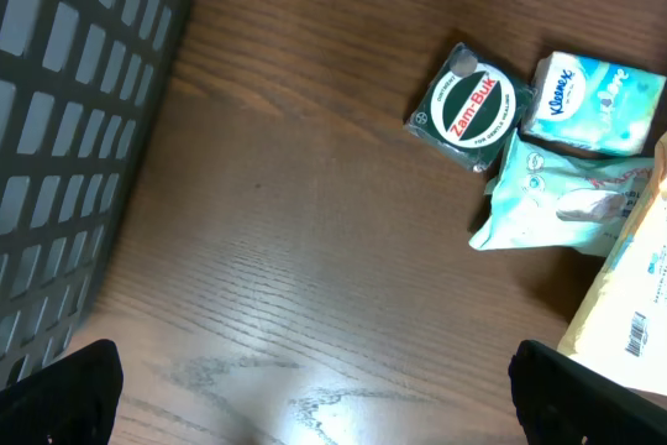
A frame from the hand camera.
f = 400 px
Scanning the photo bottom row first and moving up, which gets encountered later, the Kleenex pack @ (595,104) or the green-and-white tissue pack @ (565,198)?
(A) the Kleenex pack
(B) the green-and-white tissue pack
(A)

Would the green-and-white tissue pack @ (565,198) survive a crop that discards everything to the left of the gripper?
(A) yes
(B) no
(A)

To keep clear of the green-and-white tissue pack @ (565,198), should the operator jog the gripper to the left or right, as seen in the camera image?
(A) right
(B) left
(B)

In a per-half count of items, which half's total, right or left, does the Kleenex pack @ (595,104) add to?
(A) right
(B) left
(A)

